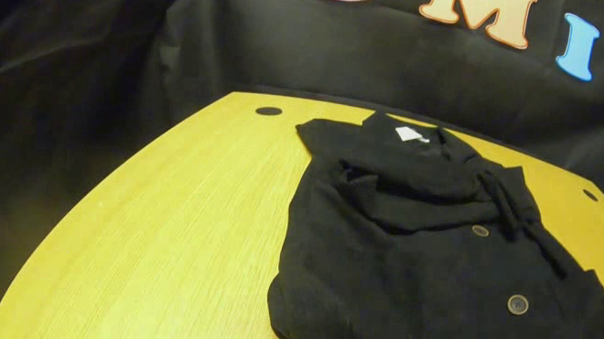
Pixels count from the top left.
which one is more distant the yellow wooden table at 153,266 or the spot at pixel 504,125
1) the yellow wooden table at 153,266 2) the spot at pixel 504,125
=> 2
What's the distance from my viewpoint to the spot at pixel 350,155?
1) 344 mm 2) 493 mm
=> 1
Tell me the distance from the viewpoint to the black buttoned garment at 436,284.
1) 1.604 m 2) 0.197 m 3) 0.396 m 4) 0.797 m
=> 2
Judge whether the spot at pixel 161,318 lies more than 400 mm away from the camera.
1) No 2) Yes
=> 1
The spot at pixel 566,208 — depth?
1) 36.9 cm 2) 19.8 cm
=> 1
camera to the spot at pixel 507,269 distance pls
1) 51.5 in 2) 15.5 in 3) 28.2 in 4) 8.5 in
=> 4
